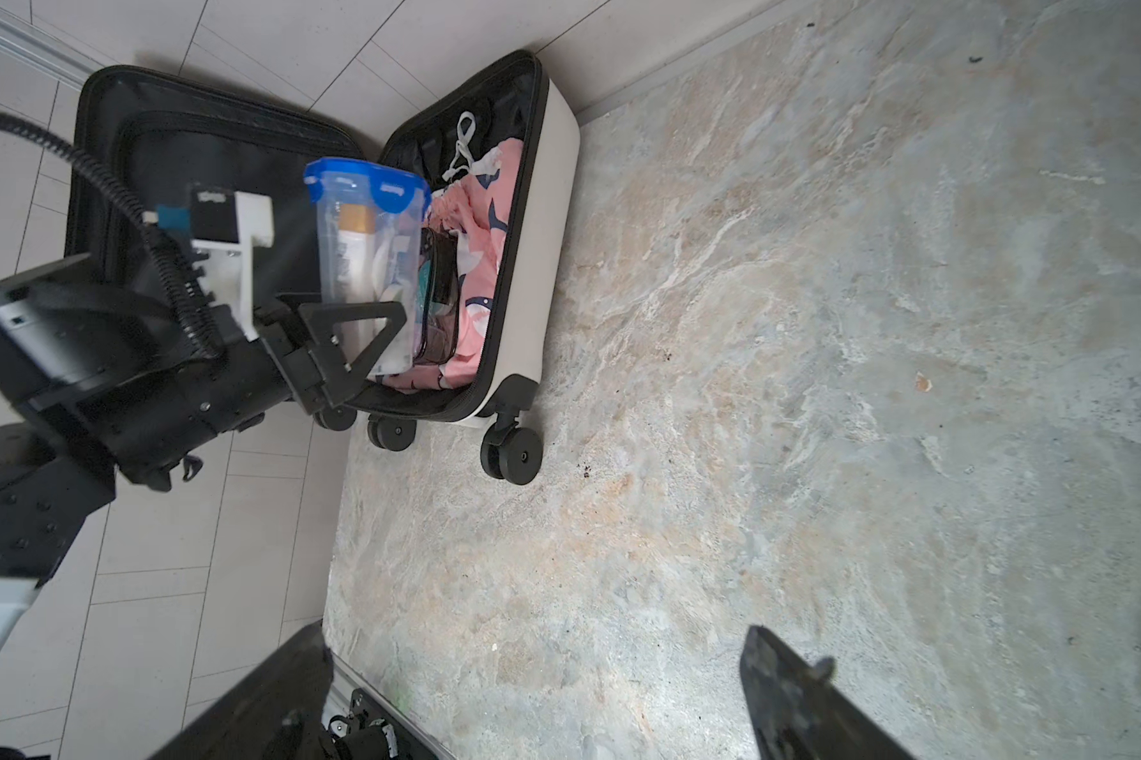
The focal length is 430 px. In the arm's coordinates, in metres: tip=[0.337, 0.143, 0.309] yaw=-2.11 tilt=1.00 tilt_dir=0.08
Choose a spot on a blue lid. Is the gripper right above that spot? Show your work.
Blue lid: at (391, 184)
Where the gripper would land: (798, 572)
Offset right in the image ≈ -0.184 m
Offset up in the image ≈ 0.267 m
Image right, in the arm's axes = (cos(yaw), sin(yaw)) = (cos(-2.11), sin(-2.11)) = (-0.513, -0.858)
Image up, in the arm's axes = (-sin(yaw), cos(yaw)) = (0.858, -0.513)
Move = offset right × image right + offset up × image up = -0.184 × (-0.513, -0.858) + 0.267 × (0.858, -0.513) = (0.323, 0.021) m
Target = tip + move = (0.337, 0.143) + (0.323, 0.021) = (0.660, 0.164) m
Distance to move = √(0.323² + 0.021²) = 0.324 m
Lined up (within 0.02 m)? 0.324 ≥ 0.02, so no
